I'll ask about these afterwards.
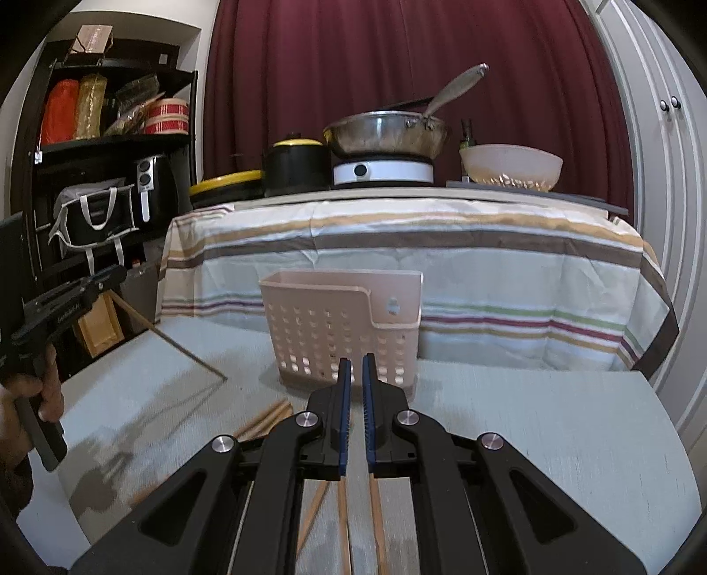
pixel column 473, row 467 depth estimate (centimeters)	6.1
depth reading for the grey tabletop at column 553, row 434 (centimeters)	21.1
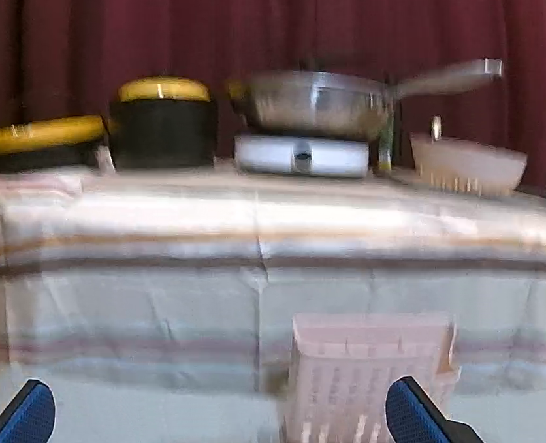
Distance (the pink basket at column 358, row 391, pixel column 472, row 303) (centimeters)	30.2
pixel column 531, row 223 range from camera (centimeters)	57.5
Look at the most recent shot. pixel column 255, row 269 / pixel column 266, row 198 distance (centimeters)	11.2
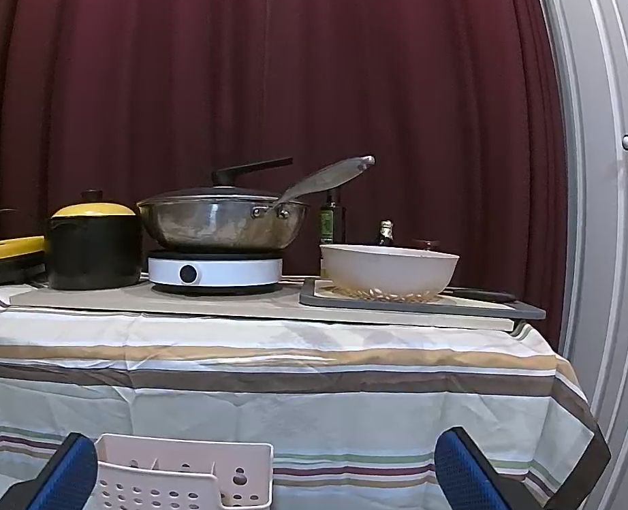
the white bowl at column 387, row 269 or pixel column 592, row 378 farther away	pixel column 592, row 378
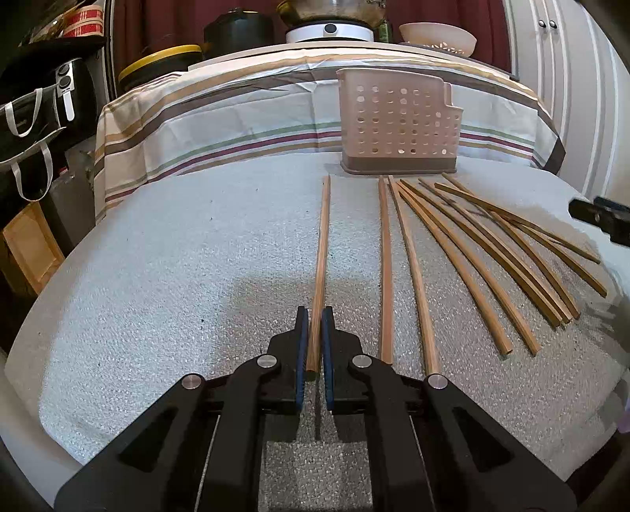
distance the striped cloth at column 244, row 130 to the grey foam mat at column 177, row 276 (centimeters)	39.9
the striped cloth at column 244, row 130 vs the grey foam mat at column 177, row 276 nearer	grey foam mat
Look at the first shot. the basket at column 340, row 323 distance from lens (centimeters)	28.1
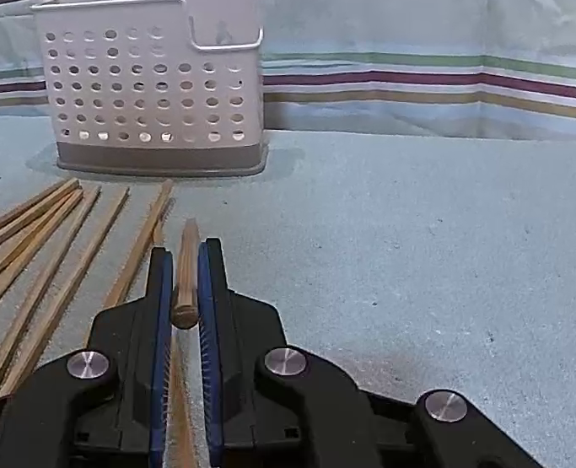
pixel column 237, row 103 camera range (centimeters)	38.3
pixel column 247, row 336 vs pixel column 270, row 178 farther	pixel column 270, row 178
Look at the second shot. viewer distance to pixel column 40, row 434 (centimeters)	8.7
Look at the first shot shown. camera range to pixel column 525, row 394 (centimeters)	28.0
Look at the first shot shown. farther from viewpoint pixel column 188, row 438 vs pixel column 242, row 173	pixel column 242, row 173
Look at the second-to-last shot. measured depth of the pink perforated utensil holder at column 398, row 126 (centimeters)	27.0
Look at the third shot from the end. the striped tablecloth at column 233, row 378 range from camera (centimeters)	52.5
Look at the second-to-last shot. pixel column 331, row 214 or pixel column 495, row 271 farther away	pixel column 331, row 214
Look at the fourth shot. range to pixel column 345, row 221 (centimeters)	21.1
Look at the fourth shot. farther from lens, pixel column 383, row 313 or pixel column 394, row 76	pixel column 394, row 76
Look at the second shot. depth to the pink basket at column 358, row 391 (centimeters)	35.1
